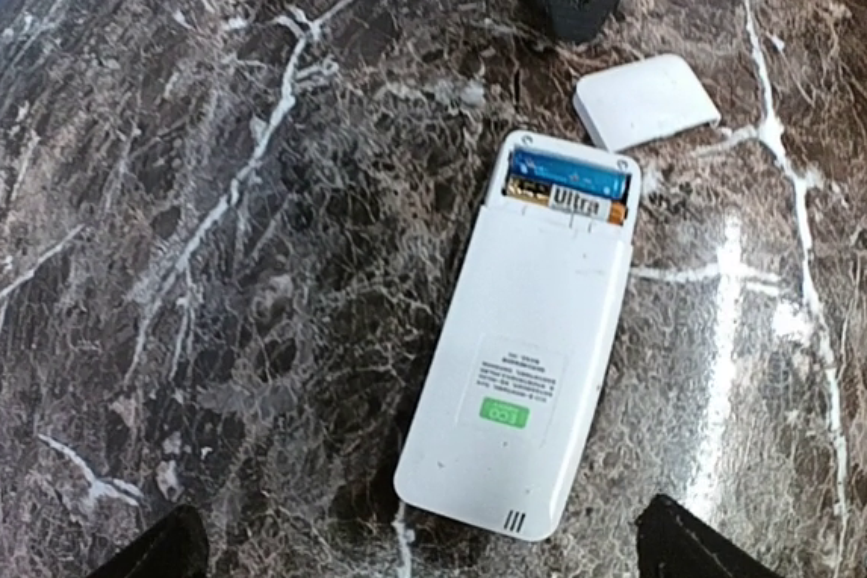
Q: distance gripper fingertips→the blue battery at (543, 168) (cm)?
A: 13.2 cm away.
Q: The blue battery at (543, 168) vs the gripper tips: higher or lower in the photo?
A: The blue battery at (543, 168) is higher in the photo.
